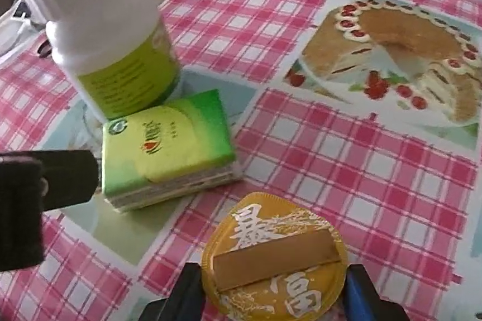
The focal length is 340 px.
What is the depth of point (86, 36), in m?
0.121
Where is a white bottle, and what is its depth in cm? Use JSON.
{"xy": [110, 40], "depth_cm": 12.8}
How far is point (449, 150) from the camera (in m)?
0.157
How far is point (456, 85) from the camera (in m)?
0.178
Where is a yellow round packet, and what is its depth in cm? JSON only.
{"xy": [284, 302], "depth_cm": 10.6}
